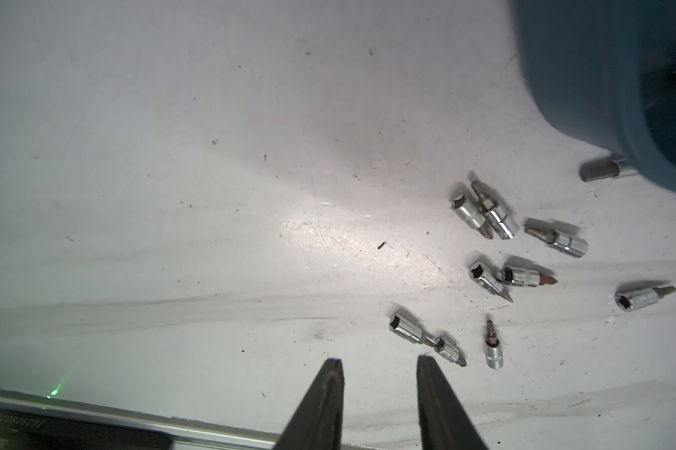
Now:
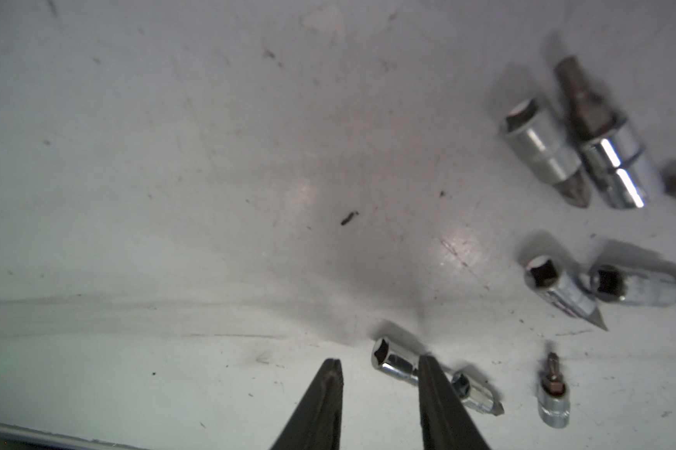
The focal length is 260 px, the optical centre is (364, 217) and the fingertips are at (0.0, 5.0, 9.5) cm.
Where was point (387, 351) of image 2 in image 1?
[399, 322]
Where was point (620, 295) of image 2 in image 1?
[512, 280]
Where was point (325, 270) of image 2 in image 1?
[366, 274]
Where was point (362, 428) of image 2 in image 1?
[376, 388]
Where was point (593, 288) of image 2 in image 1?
[502, 279]
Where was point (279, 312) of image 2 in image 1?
[336, 301]
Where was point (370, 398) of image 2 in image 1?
[383, 361]
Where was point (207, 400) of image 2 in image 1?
[273, 371]
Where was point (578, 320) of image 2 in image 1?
[499, 298]
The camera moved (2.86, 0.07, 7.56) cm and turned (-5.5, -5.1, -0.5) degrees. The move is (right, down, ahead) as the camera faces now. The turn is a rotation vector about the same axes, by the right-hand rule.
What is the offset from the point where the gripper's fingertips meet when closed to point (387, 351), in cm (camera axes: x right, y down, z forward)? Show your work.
Match in image 1: (399, 322)
Lens distortion: small
Corrected for the turn = (399, 322) rotated by (5.5, 5.1, 0.5) degrees = (421, 296)
Parallax in y = 296 - 351 = -55 px
Pixels from centre = 296 - 217 = 79 px
Depth = (focal length * move down - pixels from centre * move ahead) / parallax = (260 * 0.07 - 79 * 7.56) / (-55) = (18.2 - 597.24) / (-55) = -579.04 / (-55) = 10.5 cm
Right of the camera ≈ 0.9 cm
Down from the camera ≈ 5.1 cm
From the fingertips = (right, down, depth) - fingertips = (0.9, 5.1, 10.5) - (0.0, 5.0, 9.5) = (0.9, 0.1, 1.0) cm
Would the fingertips close on that exact spot? maybe
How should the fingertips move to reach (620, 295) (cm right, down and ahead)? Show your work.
Match in image 1: (512, 280)
Lens distortion: small
Corrected for the turn = (512, 280) rotated by (5.5, 5.1, 0.5) degrees = (541, 258)
Parallax in x = 541 - 620 = -79 px
Pixels from centre = 541 - 364 = 177 px
Depth = (focal length * move right - pixels from centre * move ahead) / parallax = (260 * 2.86 - 177 * 7.56) / (-79) = (743.6 - 1338.12) / (-79) = -594.52 / (-79) = 7.5 cm
Right of the camera ≈ 7.4 cm
Down from the camera ≈ 2.1 cm
From the fingertips = (right, down, depth) - fingertips = (7.4, 2.1, 7.5) - (0.0, 5.0, 9.5) = (7.4, -2.9, -2.0) cm
Would the fingertips close on that exact spot? no
